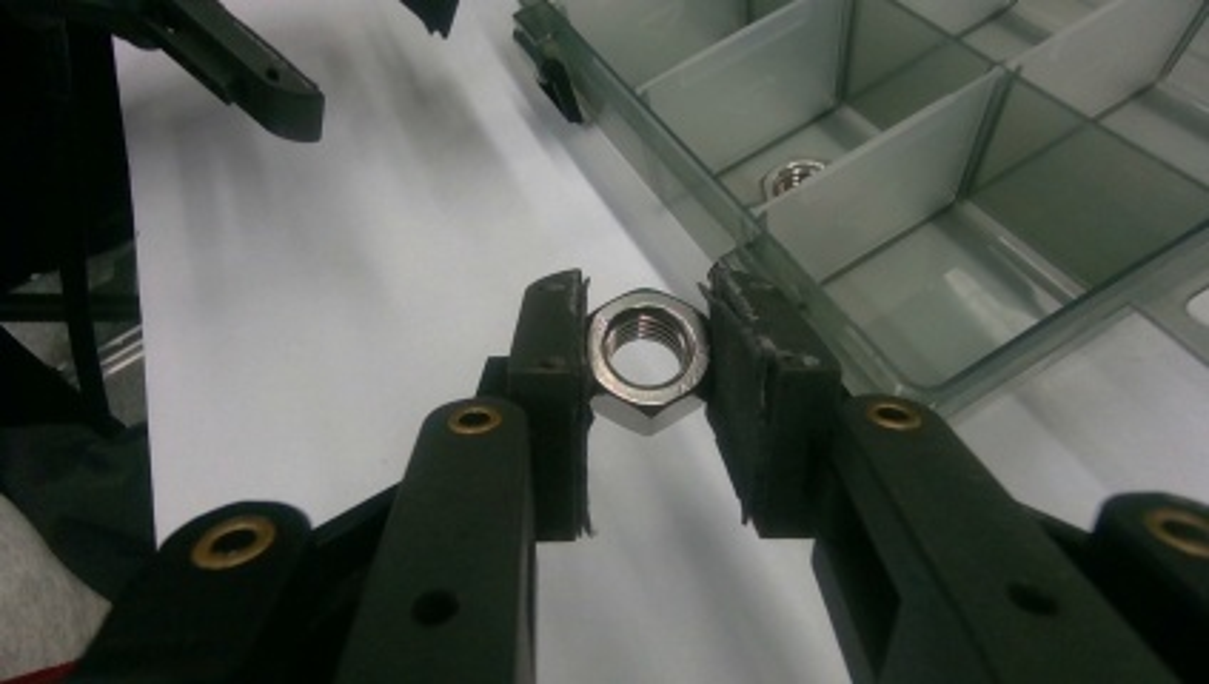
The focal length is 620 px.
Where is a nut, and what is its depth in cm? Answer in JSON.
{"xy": [642, 314], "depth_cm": 10.0}
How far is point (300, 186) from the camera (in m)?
0.23
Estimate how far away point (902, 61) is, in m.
0.15
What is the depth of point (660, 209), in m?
0.18
